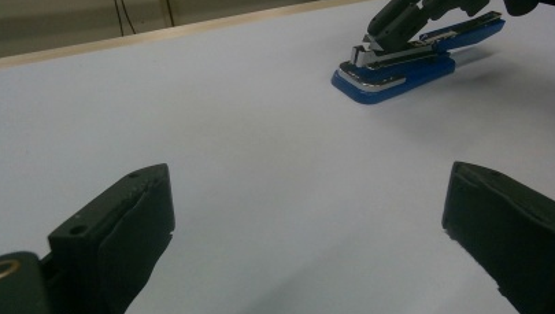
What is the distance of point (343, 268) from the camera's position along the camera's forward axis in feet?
0.518

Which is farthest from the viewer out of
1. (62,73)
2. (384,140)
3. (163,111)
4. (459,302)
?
(62,73)

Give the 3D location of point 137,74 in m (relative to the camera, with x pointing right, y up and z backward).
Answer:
(-0.144, 0.085, -0.307)

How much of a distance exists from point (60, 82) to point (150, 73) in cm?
8.5

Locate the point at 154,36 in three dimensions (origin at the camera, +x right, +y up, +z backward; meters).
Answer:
(-0.180, 0.176, -0.433)

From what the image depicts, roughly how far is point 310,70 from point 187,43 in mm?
162

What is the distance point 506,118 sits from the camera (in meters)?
0.255

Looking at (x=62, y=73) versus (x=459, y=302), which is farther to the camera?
(x=62, y=73)

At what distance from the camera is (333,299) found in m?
0.146

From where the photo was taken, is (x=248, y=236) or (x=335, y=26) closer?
(x=248, y=236)

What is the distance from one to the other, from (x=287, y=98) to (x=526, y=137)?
200 millimetres

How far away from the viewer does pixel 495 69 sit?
0.321m

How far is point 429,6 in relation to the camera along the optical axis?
0.241m

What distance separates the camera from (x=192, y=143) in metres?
0.230

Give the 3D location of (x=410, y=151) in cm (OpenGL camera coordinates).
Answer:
(10.0, 0.4, -22.4)

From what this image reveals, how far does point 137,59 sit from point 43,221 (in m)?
0.214

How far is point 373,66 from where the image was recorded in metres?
0.269

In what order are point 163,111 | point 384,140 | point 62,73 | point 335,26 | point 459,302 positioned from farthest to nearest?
point 335,26 → point 62,73 → point 163,111 → point 384,140 → point 459,302

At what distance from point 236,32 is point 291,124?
20.7 cm

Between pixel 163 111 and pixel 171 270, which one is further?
pixel 163 111

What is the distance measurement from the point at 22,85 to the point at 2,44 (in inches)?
44.52

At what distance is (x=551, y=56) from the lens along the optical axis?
34.4 cm

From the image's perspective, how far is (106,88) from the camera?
0.942 feet
